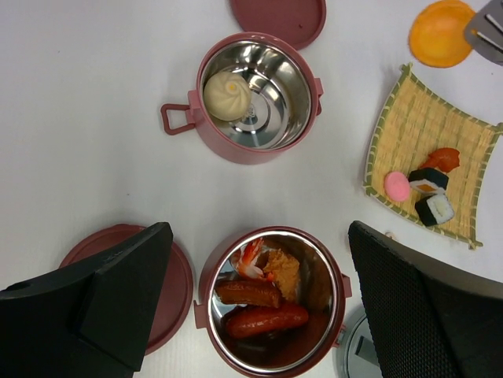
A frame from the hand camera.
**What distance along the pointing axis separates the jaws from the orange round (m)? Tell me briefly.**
Roughly 0.215 m.

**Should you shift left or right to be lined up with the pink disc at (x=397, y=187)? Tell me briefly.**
right

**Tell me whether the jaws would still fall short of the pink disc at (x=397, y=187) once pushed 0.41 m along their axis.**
No

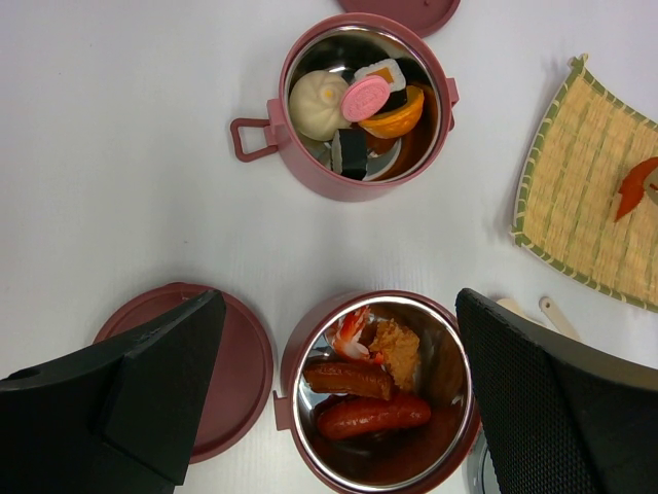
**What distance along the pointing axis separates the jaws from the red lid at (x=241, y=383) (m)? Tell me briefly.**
Roughly 0.050 m.

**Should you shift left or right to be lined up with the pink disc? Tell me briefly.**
right

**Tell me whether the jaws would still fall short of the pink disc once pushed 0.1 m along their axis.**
Yes

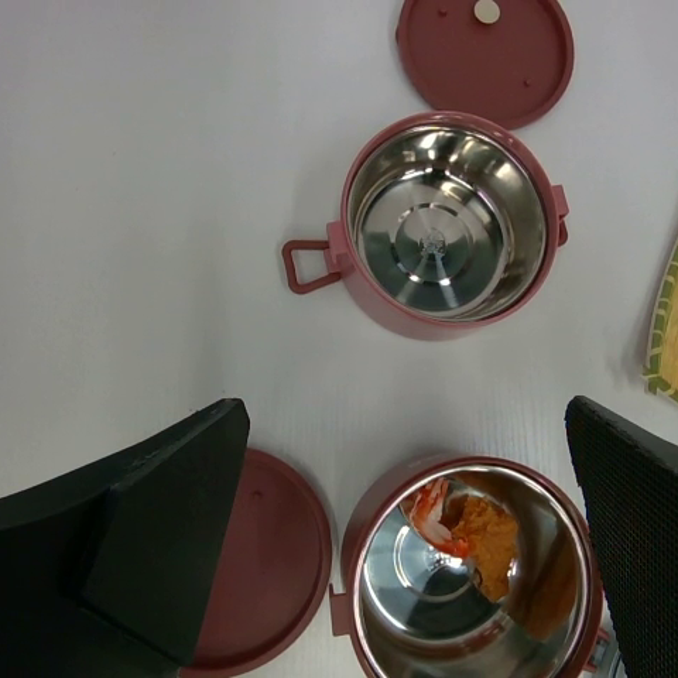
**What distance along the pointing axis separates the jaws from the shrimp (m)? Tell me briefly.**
Roughly 0.062 m.

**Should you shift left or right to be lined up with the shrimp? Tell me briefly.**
right

